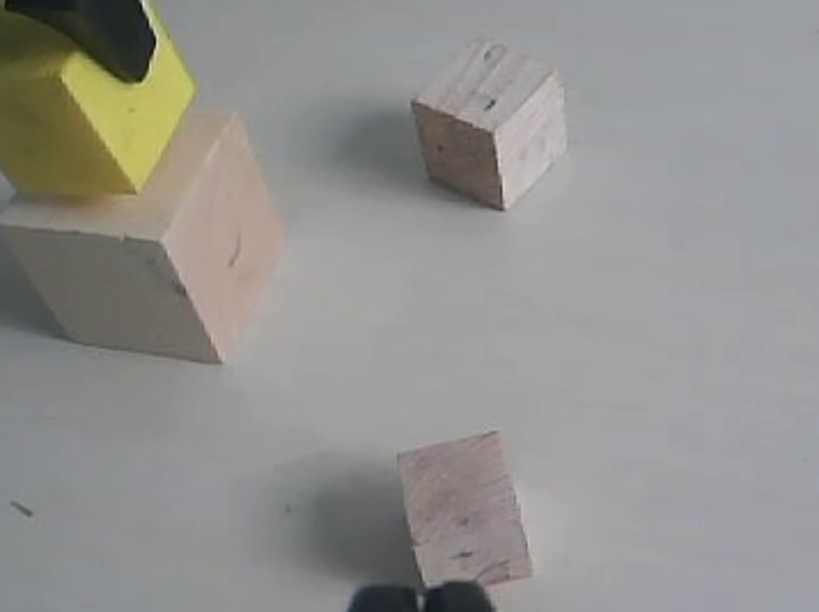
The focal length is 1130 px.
How wide is the small cube seen at [489, 118] from the gripper's point of view? No need to be exact.
Answer:
8 cm.
Could you figure out which of the small cube seen at [489, 118] and the yellow cube seen at [67, 129] is farther away?
Answer:
The small cube.
The yellow cube seen at [67, 129] from the small cube seen at [489, 118], distance? No need to be exact.
Answer:
18 cm.
